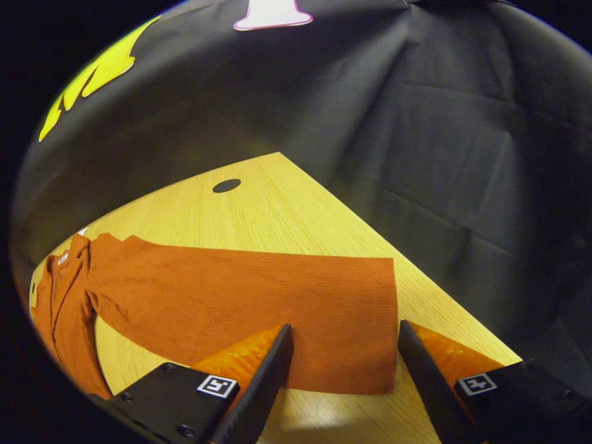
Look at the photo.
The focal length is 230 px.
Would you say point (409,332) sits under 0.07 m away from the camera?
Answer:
nope
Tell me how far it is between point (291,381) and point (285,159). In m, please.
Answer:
0.449 m
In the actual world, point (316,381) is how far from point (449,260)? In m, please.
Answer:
0.573 m
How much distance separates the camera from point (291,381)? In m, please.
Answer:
0.108 m
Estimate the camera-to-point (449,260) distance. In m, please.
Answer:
0.504 m
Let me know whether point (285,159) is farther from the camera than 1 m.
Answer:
nope
